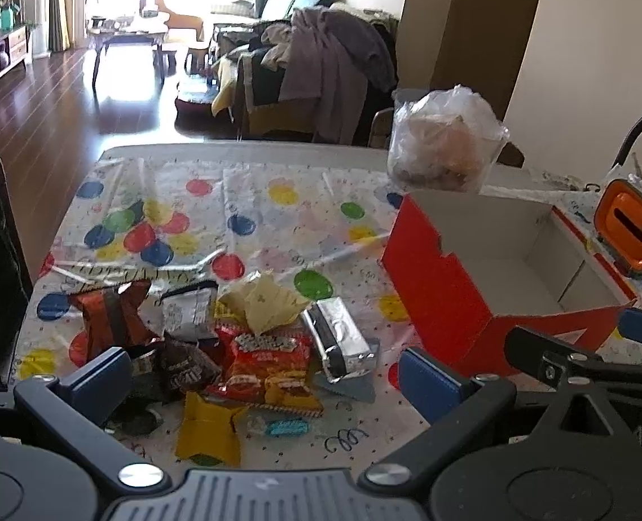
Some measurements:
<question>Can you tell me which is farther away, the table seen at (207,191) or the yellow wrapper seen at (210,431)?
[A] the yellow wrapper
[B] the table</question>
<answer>[B]</answer>
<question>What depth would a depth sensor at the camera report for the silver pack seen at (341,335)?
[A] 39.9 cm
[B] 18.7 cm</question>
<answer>[A]</answer>
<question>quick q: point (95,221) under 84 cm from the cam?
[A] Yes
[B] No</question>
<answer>[A]</answer>
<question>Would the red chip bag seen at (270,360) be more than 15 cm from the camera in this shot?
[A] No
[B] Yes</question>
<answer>[B]</answer>
